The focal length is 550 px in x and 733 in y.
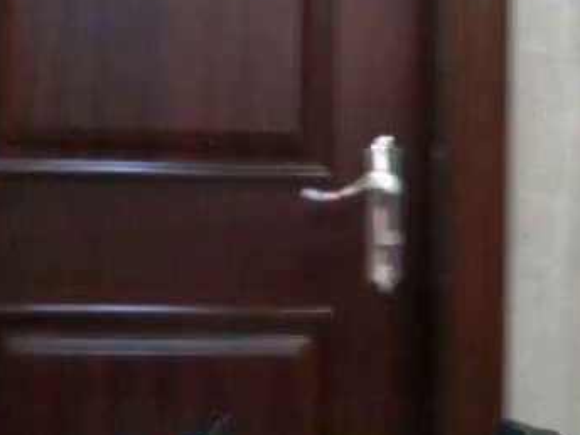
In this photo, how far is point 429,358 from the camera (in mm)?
638

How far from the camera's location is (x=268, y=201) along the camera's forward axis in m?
0.688

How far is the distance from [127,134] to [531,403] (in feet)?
1.746

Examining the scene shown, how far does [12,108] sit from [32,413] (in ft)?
0.923

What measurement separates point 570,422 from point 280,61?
0.467 metres

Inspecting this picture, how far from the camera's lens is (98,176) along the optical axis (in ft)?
2.275

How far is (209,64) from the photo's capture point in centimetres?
69.9

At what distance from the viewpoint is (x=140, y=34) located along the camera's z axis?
70.3 cm

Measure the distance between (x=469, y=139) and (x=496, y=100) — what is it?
4.3cm

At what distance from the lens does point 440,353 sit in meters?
0.606

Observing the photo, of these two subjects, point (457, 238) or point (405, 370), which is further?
point (405, 370)

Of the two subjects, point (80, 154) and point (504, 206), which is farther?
point (80, 154)

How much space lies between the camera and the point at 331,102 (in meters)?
0.693

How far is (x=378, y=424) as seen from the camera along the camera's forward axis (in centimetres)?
65.2

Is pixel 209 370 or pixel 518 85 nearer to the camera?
pixel 518 85

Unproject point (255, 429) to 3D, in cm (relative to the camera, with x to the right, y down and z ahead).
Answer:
(-4.2, 19.3, 66.7)

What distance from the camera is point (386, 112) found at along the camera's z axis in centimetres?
69.2

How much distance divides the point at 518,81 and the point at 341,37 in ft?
0.728

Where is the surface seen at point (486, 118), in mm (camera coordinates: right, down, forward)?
(213, -80, 583)

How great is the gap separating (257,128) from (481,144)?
272mm

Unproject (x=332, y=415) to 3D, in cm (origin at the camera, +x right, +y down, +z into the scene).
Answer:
(5.3, 18.3, 67.0)
